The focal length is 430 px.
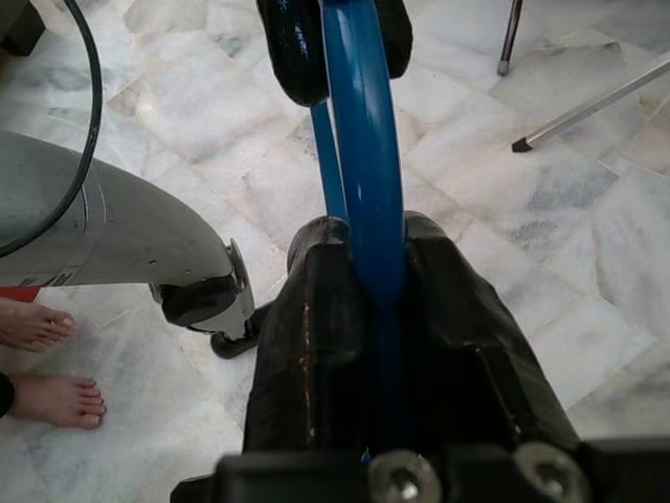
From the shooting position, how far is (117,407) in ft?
2.51

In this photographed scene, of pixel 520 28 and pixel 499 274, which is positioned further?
pixel 520 28

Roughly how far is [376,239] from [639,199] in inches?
38.07

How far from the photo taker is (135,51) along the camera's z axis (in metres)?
1.13

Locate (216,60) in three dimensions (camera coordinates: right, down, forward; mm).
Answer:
(-308, -486, 1093)

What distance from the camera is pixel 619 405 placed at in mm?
681

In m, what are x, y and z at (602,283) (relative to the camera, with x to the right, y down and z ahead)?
(0.492, 0.068, 0.763)

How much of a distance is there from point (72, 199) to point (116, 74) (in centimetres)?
104.8

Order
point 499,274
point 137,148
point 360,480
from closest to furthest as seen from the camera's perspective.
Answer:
point 360,480 → point 499,274 → point 137,148

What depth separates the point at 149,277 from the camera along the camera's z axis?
14.04 inches

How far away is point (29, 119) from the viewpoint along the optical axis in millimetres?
1094

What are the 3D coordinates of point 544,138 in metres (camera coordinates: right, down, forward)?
(0.433, -0.220, 0.855)

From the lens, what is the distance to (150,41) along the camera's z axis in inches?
45.10

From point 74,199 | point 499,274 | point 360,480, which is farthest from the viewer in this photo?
point 499,274

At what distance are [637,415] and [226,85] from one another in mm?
1086

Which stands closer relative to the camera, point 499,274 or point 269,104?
point 499,274

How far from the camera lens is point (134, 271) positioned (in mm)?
331

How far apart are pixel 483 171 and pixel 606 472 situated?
0.89 metres

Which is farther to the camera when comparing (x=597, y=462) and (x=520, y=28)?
(x=520, y=28)

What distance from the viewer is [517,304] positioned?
764 millimetres

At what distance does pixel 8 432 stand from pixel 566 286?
106.1 centimetres

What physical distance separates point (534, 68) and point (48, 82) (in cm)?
126.1

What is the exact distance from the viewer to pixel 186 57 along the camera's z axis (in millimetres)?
1106
